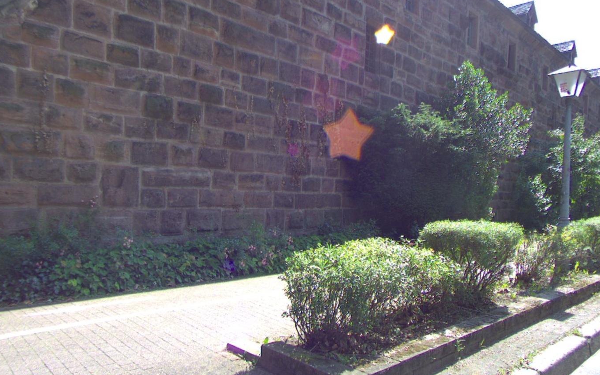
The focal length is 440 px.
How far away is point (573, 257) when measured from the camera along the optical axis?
7.74 m

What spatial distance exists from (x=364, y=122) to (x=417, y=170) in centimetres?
181

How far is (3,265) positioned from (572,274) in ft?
26.8

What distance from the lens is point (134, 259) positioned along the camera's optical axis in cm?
602

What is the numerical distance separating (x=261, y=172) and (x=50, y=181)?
170 inches

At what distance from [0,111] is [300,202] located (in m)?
6.30

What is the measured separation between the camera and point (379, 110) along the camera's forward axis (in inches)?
456

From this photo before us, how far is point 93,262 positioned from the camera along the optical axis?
5712 millimetres

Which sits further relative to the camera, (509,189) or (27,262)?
(509,189)

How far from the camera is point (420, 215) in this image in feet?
37.3

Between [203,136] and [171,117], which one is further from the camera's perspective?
[203,136]

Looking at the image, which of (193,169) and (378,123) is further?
(378,123)

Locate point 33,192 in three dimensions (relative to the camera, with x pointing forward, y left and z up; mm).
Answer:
(6153, 3950, -60)

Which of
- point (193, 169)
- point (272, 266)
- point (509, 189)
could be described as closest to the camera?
point (272, 266)

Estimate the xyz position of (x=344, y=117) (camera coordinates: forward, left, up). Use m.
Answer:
(11.42, -1.13, 1.71)

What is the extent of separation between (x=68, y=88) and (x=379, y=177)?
740 centimetres

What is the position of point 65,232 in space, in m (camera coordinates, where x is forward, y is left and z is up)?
(5.59, 3.15, -0.58)

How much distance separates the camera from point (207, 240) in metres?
7.49

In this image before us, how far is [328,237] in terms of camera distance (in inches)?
366

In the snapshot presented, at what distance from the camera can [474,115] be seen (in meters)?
12.5

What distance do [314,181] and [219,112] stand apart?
3090 mm

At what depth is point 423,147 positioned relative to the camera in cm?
1144

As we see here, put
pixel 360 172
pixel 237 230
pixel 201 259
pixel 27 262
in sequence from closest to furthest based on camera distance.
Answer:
pixel 27 262 < pixel 201 259 < pixel 237 230 < pixel 360 172
